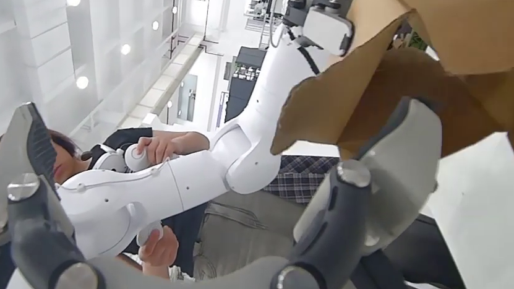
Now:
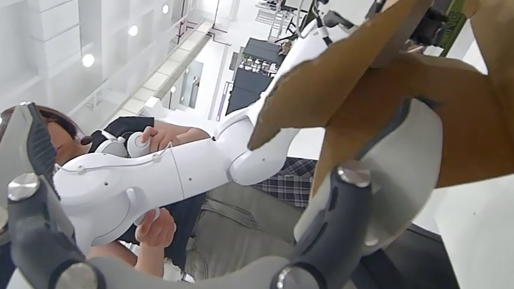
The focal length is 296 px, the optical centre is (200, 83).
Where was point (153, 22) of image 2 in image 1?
[144, 39]
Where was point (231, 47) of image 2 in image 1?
[224, 57]
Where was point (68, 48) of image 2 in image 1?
[62, 72]
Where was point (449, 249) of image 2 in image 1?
[443, 231]
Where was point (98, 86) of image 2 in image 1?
[94, 107]
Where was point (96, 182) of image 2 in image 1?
[96, 200]
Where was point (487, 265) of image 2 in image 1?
[480, 242]
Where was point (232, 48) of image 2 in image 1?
[225, 58]
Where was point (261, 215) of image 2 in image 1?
[263, 219]
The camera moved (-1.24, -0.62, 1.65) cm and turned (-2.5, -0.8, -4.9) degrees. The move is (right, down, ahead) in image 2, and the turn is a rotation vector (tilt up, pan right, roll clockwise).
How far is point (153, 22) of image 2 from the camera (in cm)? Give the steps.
In image 1: (144, 39)
Lens distortion: small
With the camera's turn undone = (144, 39) rotated by (2.5, 0.8, 4.9) degrees = (152, 21)
Shift in x = 152 − 153 = -1 px, too small to triangulate
Depth ≈ 633.9 cm
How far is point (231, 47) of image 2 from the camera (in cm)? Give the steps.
In image 1: (224, 57)
Lens distortion: small
With the camera's turn undone = (224, 57) rotated by (2.5, 0.8, 4.9) degrees = (231, 46)
Shift in y = 46 − 47 = -1 px, too small to triangulate
Depth ≈ 636.7 cm
